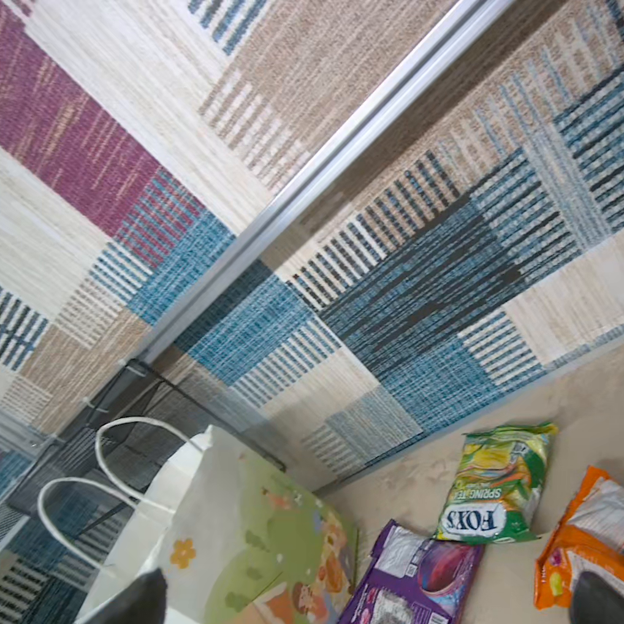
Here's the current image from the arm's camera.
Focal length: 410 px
Operator: If arms enter from the left and right edges of the photo and the nearer arm always does the grasp, should the left arm take the green packet at (494, 494)?
Robot: no
Operator: Moving your eyes upward from the bottom of the picture, which do you hit first: the green packet at (494, 494) or the purple packet at (404, 608)?
Robot: the purple packet
Operator: Suppose a grasp at the current spot misses the purple packet at (404, 608). Seen from the camera, which side of the purple packet at (404, 608) did the empty grasp land on, left or right?
Robot: left
